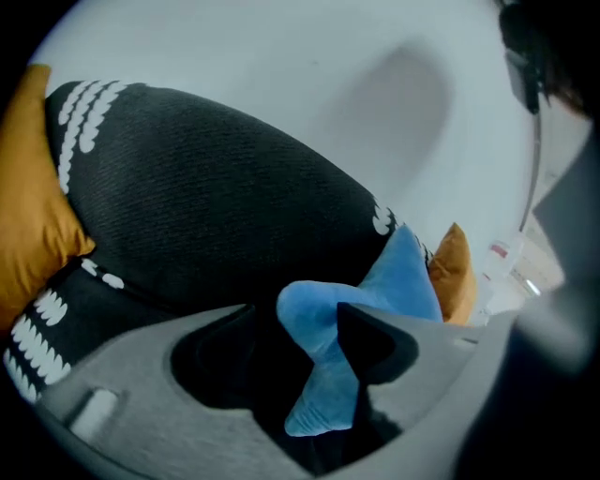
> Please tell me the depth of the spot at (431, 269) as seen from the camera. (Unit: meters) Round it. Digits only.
0.29
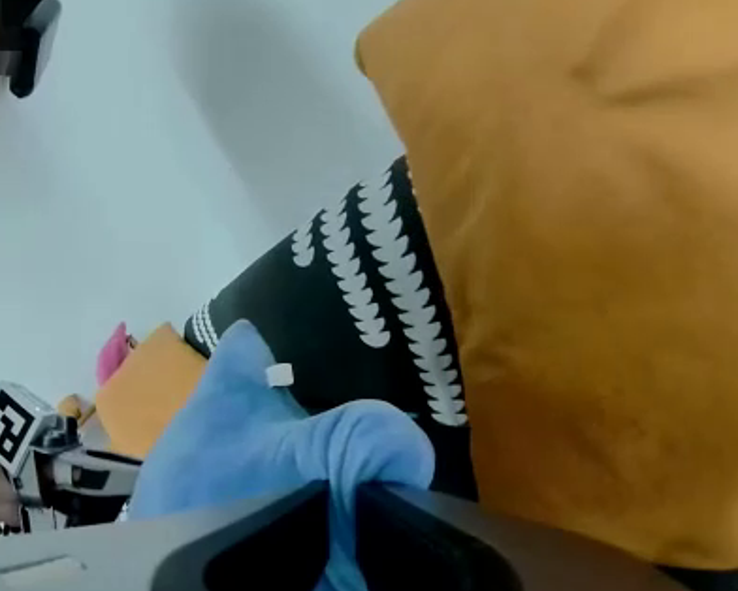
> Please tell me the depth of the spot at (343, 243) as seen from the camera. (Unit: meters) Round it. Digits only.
0.33
